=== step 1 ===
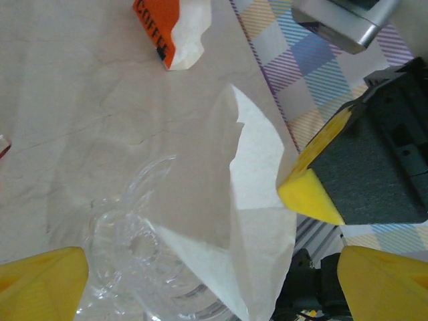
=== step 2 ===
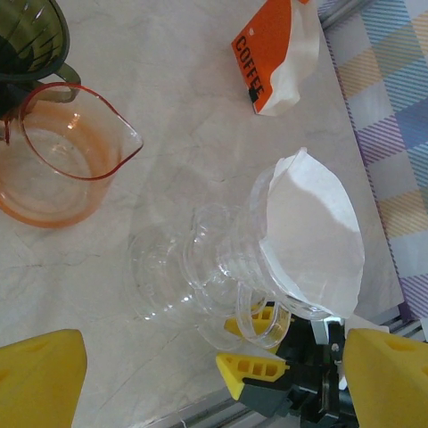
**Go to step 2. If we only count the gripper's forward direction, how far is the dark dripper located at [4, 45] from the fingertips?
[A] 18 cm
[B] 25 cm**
B

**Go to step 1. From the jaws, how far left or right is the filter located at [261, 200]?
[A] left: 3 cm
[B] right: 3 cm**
B

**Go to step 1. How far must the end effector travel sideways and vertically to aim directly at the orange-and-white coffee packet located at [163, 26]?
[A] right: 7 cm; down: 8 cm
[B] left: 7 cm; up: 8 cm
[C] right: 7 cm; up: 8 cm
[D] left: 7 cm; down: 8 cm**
B

